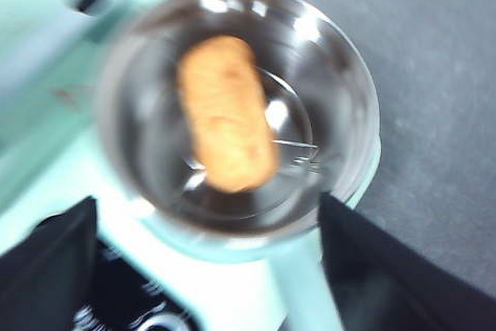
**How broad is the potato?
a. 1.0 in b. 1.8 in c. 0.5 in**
b

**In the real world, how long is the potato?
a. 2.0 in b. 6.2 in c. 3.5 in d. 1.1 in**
c

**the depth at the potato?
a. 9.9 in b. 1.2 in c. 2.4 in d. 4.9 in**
a

